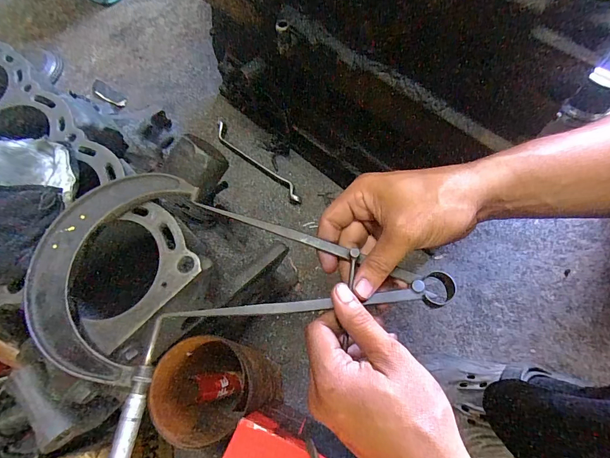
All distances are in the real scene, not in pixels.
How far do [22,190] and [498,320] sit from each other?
0.593 m

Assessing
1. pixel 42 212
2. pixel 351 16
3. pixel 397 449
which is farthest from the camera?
pixel 351 16

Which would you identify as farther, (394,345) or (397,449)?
(394,345)

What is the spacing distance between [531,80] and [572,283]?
1.288 ft

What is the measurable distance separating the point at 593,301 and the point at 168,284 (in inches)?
23.29

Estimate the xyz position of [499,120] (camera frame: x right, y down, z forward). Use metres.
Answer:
(0.179, -0.100, 0.330)

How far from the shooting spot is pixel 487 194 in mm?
265

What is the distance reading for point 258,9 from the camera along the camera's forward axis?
452mm

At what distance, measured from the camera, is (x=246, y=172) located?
2.107ft

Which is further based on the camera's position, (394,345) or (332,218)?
(332,218)

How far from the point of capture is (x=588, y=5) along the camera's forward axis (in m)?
0.235

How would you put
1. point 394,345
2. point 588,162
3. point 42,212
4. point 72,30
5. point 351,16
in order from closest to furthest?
point 394,345
point 588,162
point 42,212
point 351,16
point 72,30

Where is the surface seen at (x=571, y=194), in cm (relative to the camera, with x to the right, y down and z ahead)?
(20.2, -2.6, 27.2)

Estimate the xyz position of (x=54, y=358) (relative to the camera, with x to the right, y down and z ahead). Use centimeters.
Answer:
(-18.5, 9.5, 26.4)

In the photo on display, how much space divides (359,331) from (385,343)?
1.8cm

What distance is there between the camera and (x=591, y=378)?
48.6cm

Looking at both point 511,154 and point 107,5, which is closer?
point 511,154

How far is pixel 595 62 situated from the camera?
0.253 meters

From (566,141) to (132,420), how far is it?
0.376 meters

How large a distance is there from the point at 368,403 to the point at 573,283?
1.613ft

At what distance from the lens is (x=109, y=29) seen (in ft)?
2.612

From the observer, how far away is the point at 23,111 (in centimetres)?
37.4

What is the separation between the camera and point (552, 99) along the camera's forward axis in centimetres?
28.8
